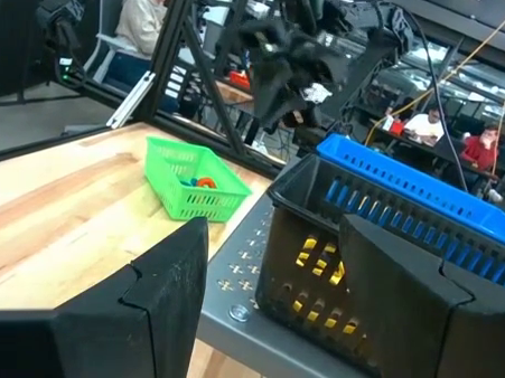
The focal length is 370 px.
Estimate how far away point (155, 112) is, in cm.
78.1
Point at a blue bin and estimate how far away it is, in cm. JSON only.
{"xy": [502, 225], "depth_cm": 27.5}
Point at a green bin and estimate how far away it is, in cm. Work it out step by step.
Location: (180, 161)
Edge pixels: (147, 177), (245, 185)
Size in the image = sqrt((245 - 147)**2 + (185 - 177)**2) = 98 px
Real size ~ 14.2 cm
Depth = focal length * real size / size in the image = 370 * 14.2 / 98 = 53.6 cm
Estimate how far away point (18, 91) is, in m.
2.60
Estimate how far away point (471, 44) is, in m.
4.09
